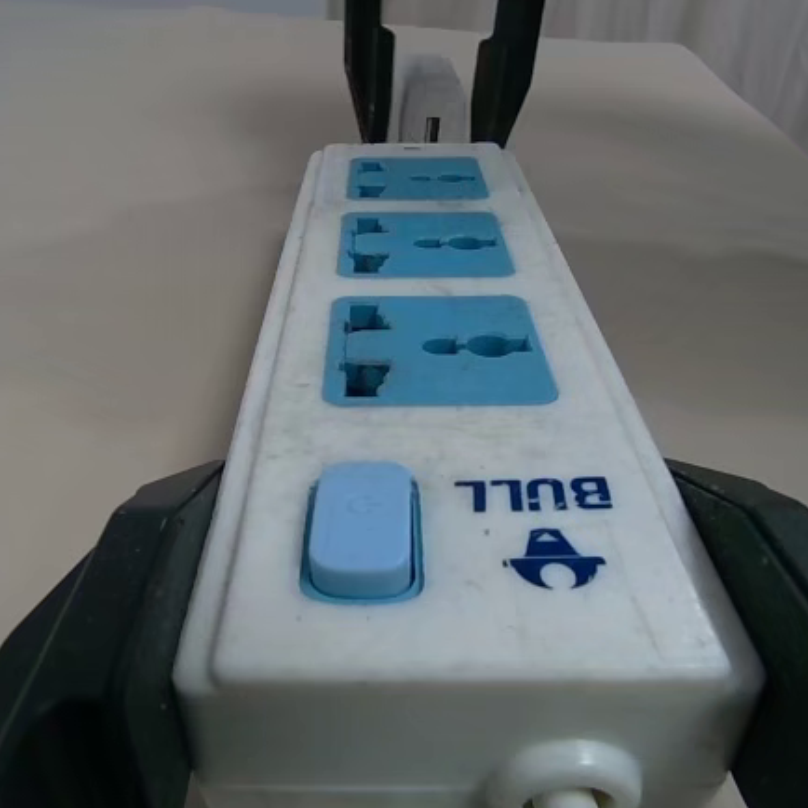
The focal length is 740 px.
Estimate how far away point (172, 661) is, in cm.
6.9
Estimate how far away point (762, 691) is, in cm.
6.7
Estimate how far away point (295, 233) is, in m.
0.159
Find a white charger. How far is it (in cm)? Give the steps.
Pixel: (427, 97)
Opposite edges: (399, 98), (468, 98)
Size in pixels = 468 - 399 = 69 px
Real size ≈ 2.2 cm
Distance = focal length · real size / size in pixels = 740 · 2.2 / 69 = 23.6 cm
